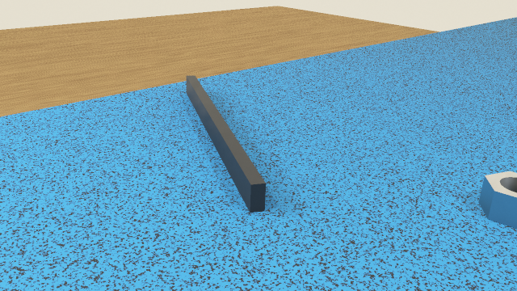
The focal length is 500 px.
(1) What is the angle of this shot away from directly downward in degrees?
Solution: 68°
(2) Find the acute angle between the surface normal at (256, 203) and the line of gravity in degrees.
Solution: 90°
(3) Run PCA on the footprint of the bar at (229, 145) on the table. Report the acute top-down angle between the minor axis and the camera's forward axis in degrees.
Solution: 74°
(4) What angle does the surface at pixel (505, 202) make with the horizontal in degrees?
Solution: 90°
